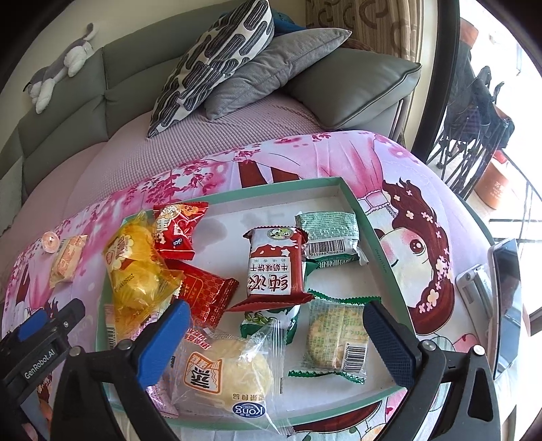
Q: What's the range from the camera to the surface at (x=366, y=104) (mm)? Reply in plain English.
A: 341 mm from the camera.
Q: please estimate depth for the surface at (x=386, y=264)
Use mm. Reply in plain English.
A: Looks like 171 mm.
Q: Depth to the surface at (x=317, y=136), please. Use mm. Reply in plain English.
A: 345 mm or so.
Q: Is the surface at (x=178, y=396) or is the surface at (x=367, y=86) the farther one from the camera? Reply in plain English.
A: It would be the surface at (x=367, y=86).
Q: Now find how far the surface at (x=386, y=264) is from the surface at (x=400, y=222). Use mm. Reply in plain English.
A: 87 mm or so.
